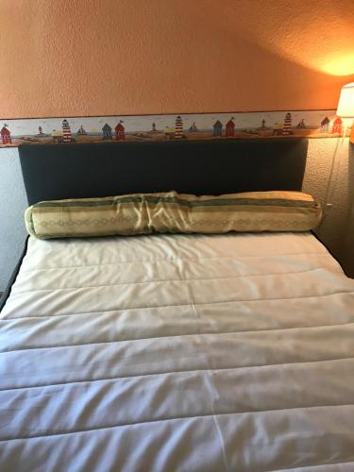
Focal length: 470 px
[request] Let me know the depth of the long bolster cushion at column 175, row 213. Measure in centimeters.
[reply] 217.2 centimeters
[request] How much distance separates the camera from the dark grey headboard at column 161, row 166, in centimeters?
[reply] 236.4 centimeters
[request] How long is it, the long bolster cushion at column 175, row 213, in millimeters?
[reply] 1368 millimeters
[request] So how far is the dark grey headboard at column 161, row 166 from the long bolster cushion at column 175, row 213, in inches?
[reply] 12.6 inches
